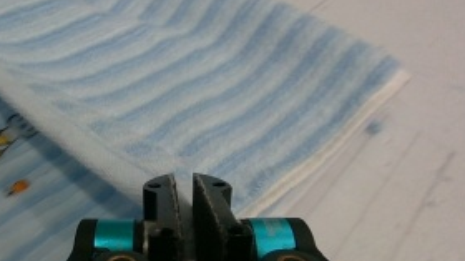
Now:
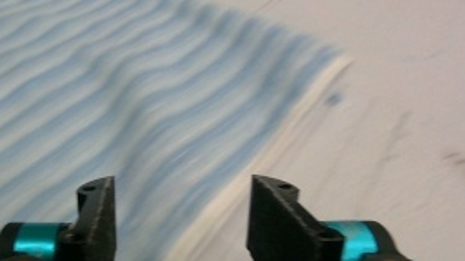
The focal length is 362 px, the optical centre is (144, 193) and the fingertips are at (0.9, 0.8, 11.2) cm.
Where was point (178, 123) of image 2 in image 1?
[221, 135]
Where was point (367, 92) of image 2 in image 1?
[410, 124]
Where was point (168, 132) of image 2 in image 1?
[211, 144]
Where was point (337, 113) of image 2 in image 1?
[377, 146]
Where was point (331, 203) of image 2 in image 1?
[358, 253]
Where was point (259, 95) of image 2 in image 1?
[308, 105]
